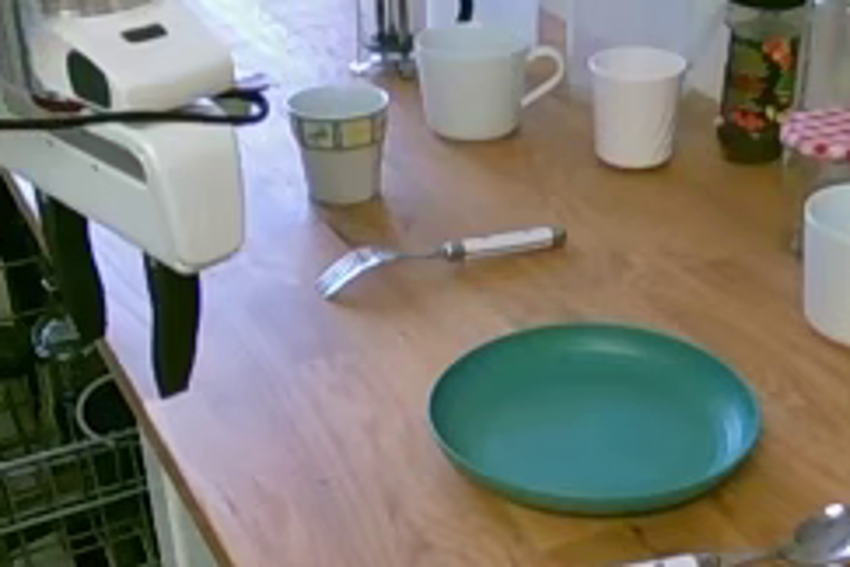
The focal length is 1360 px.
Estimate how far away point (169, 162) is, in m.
0.632
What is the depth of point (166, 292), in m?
0.703
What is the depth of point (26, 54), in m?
0.643
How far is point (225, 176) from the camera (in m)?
0.654
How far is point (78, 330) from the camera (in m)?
0.793
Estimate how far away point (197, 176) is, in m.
0.643
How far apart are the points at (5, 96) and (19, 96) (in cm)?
1.8
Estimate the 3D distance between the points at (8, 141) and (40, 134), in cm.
4.2
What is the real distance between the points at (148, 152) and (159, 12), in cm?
7.9
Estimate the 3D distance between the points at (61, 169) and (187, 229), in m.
0.113
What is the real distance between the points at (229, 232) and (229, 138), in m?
0.046
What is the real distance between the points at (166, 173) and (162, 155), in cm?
0.8
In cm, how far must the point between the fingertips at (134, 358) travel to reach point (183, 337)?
6.3
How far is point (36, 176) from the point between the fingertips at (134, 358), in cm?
11.3
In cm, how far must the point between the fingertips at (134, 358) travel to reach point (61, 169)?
11.8
